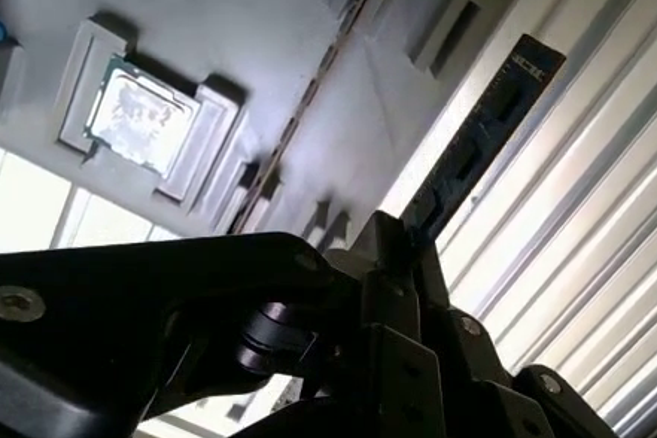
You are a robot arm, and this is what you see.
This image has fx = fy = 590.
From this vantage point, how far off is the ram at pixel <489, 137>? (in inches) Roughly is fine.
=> 5 in.
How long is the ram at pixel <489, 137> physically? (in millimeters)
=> 54 mm.
